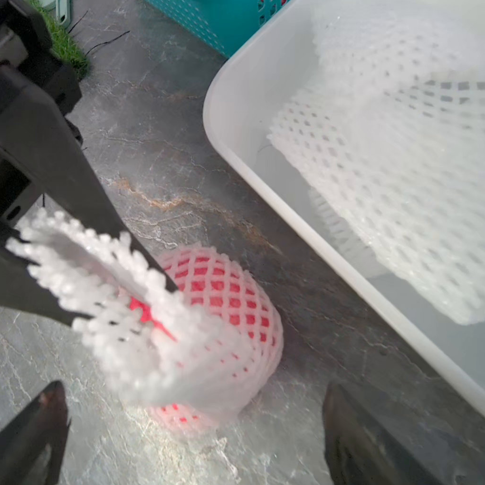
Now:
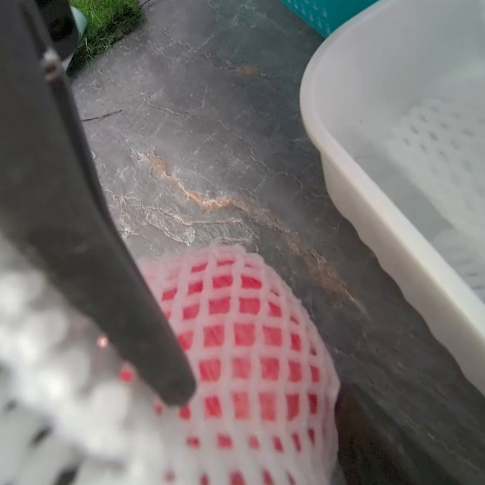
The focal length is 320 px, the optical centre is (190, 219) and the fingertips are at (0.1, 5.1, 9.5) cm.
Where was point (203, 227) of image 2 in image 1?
[165, 223]
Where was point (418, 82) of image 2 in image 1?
[288, 87]
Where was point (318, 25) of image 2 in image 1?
[223, 53]
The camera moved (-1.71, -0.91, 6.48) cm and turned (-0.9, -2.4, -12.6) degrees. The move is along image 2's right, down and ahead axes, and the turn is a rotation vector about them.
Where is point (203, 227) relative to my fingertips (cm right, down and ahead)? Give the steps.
Same point in image 1: (165, 223)
Lens distortion: small
Corrected for the turn = (165, 223) rotated by (0.9, 2.4, 12.6) degrees = (179, 214)
Parallax in x = 179 - 203 = -24 px
Pixels from centre = 179 - 190 = -11 px
Depth = (focal length · move right - pixels from centre · move ahead) / parallax = (320 · (-1.71) - (-11) · 6.48) / (-24) = (-547.2 - (-71.28)) / (-24) = -475.92 / (-24) = 19.8 cm
Right of the camera = (x - centre x) · depth / focal length = (203 - 190) · 19.8 / 320 = 0.8 cm
Down from the camera = (y - centre y) · depth / focal length = (227 - 219) · 19.8 / 320 = 0.5 cm
Offset = (right, down, depth) - fingertips = (0.8, 0.5, 19.8) - (0.1, 5.1, 9.5) = (0.7, -4.6, 10.3) cm
Between the fingers? no
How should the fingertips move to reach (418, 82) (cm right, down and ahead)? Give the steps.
Same point in image 1: (288, 87)
Lens distortion: small
Corrected for the turn = (288, 87) rotated by (0.9, 2.4, 12.6) degrees = (331, 106)
Parallax in x = 331 - 418 = -87 px
Pixels from centre = 331 - 190 = 141 px
Depth = (focal length · move right - pixels from centre · move ahead) / parallax = (320 · (-1.71) - 141 · 6.48) / (-87) = (-547.2 - 913.68) / (-87) = -1460.88 / (-87) = 16.8 cm
Right of the camera ≈ 12.0 cm
Down from the camera ≈ -6.7 cm
Offset = (right, down, depth) - fingertips = (12.0, -6.7, 16.8) - (0.1, 5.1, 9.5) = (11.9, -11.8, 7.3) cm
Between the fingers? no
